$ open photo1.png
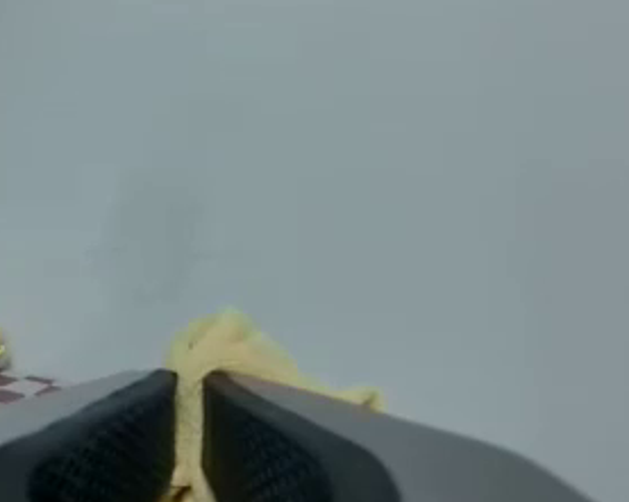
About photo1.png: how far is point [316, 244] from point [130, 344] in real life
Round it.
The distance of point [130, 344] from point [316, 244] is about 43 centimetres.
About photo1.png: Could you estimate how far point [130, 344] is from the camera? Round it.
Looking through the camera, point [130, 344] is about 64 centimetres away.
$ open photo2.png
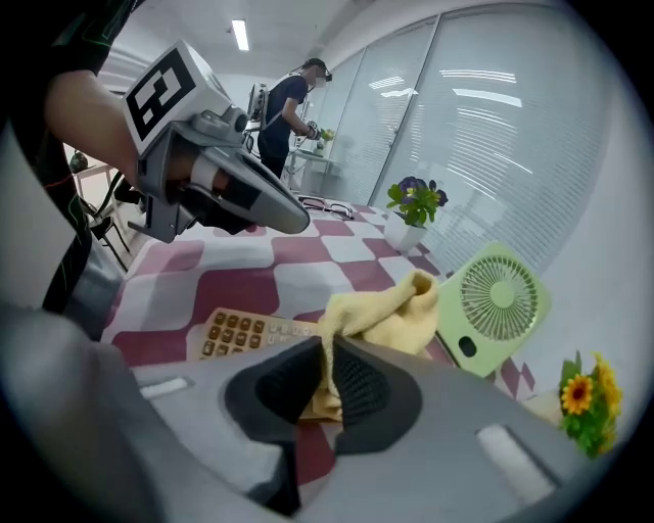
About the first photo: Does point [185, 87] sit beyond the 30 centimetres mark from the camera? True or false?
true
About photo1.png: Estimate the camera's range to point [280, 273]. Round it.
Seen from the camera, point [280, 273] lies at a depth of 64 centimetres.
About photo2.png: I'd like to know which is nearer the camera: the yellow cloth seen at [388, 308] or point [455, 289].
Weighing the yellow cloth seen at [388, 308] against point [455, 289] for camera distance, the nearer is the yellow cloth seen at [388, 308].
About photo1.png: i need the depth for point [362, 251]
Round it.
The camera is separated from point [362, 251] by 64 centimetres.
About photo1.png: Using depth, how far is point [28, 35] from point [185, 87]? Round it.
Taking depth into account, point [28, 35] and point [185, 87] are 61 centimetres apart.
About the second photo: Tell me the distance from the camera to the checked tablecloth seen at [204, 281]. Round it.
The depth of the checked tablecloth seen at [204, 281] is 14 centimetres.
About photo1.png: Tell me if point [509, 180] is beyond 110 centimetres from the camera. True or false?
false
